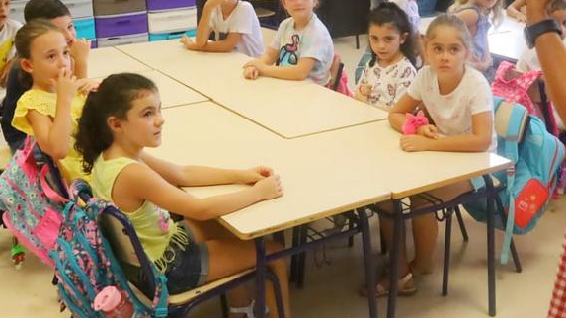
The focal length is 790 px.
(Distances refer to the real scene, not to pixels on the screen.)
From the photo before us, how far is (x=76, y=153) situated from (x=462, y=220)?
1.68 m

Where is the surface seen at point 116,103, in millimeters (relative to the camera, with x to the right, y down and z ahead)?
(-436, -148, 2103)

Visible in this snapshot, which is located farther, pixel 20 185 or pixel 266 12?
pixel 266 12

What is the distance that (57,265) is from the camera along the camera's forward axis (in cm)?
212

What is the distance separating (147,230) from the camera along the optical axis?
2121mm

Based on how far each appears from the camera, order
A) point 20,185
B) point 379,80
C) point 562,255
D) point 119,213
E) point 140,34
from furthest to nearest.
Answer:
point 140,34
point 379,80
point 20,185
point 119,213
point 562,255

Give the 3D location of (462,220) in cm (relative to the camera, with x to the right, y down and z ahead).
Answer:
(78, 27, 340)

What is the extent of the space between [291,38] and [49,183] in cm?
141

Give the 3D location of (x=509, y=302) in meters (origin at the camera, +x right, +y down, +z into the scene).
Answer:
(0.81, 0.52, 2.81)

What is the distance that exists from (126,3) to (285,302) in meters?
3.95

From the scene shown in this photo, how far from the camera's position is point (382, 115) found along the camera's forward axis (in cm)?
285

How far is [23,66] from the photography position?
2820 millimetres

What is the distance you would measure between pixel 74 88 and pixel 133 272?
76 cm

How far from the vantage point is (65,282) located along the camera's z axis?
211 centimetres

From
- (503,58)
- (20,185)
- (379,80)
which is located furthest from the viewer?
(503,58)

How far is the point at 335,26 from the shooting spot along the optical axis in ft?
23.6

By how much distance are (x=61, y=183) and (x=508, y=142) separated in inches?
60.4

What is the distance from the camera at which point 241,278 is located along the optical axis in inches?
87.7

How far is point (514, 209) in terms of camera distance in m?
2.77

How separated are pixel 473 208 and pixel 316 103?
0.72 metres

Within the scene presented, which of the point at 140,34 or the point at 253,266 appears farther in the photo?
the point at 140,34

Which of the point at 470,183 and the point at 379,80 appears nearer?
the point at 470,183

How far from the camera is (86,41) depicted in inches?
126
